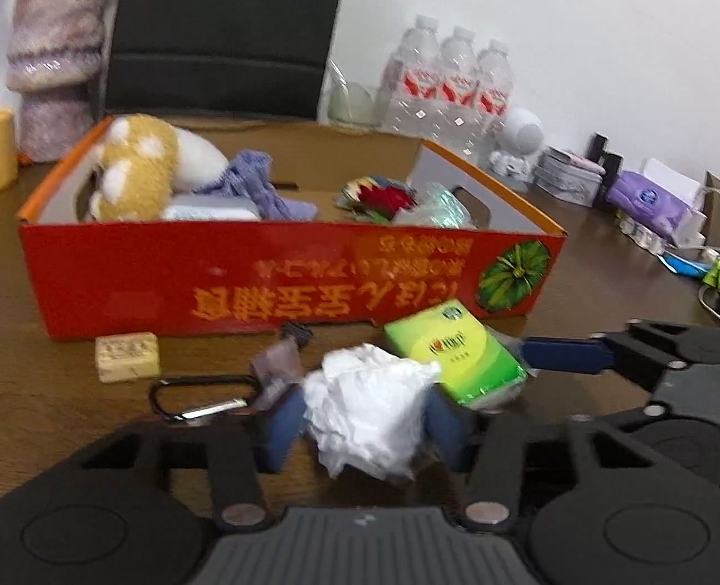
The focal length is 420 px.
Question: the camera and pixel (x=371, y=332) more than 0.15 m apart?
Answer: Yes

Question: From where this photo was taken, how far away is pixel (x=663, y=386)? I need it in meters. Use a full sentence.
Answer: Pixel (x=663, y=386) is at a depth of 0.13 m.

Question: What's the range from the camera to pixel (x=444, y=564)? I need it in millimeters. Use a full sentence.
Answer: The estimated depth of pixel (x=444, y=564) from the camera is 48 mm.

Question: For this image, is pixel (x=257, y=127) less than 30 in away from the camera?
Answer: Yes

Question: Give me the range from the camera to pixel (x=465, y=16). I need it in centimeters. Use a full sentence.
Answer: Measured from the camera, pixel (x=465, y=16) is 52 cm away.

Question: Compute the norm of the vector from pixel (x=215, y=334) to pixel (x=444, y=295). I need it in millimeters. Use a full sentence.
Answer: Between pixel (x=215, y=334) and pixel (x=444, y=295), the distance is 138 mm.

